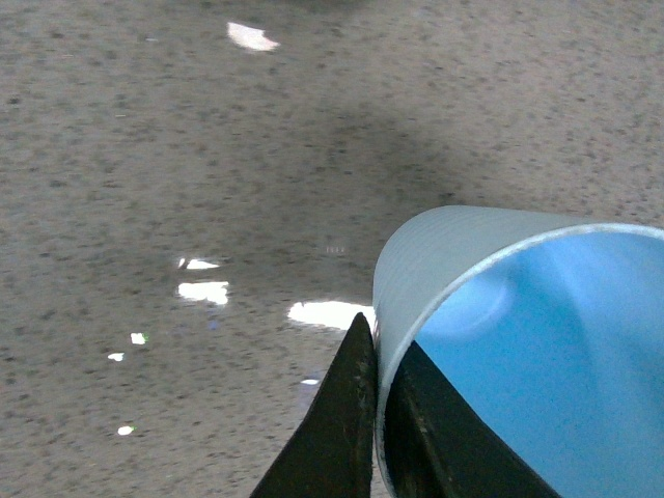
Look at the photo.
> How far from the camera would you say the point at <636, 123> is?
19.3 cm
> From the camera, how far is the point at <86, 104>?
15.4 cm
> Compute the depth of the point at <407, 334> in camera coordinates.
7.3 cm
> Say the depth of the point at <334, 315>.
18.1 cm
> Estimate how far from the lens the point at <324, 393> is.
7.3 cm
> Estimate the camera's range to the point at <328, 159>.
17.1 cm
